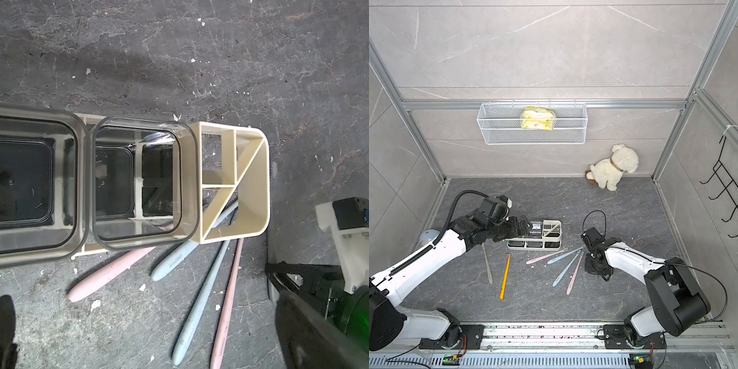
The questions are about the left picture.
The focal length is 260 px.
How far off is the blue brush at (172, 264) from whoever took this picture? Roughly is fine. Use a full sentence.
The z-distance from the camera to the blue brush at (172, 264) is 30 cm.
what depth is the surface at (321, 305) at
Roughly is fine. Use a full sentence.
The surface at (321, 305) has a depth from the camera of 31 cm.
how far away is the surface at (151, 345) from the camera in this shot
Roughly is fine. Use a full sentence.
Along the camera's viewing axis, the surface at (151, 345) is 30 cm out.
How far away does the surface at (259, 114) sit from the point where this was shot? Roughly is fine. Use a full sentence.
The range from the camera to the surface at (259, 114) is 40 cm.
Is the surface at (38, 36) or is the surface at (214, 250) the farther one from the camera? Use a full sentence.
Between the surface at (38, 36) and the surface at (214, 250), the greater distance from the camera belongs to the surface at (214, 250).
